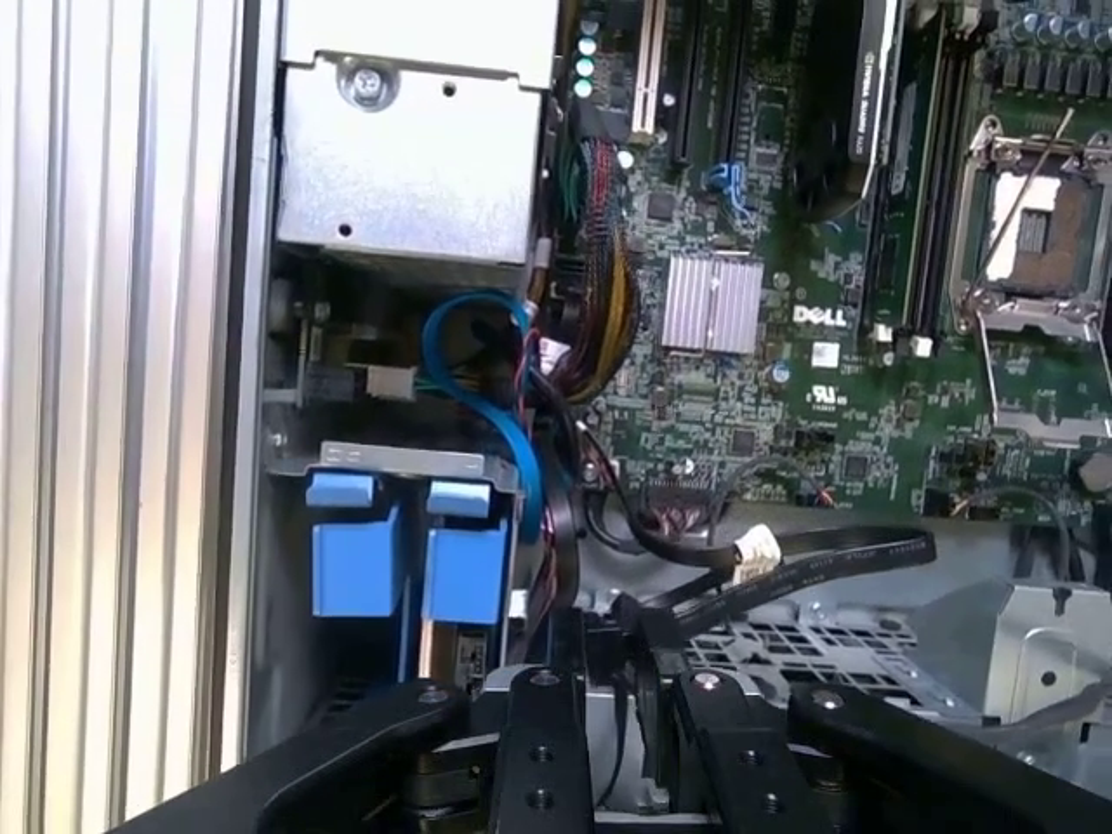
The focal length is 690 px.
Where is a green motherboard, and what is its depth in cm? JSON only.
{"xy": [886, 416], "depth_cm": 33.2}
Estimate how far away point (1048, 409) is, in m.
0.336
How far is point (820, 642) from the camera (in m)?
0.327
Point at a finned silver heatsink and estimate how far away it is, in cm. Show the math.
Location: (713, 304)
Endpoints: (665, 300), (758, 309)
Size in the image = √((758 − 665)² + (309 − 300)²) = 93 px
Physical size ≈ 4.3 cm
Depth = focal length × physical size / size in the image = 690 × 4.3 / 93 = 31.9 cm
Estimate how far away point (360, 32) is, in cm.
16.4
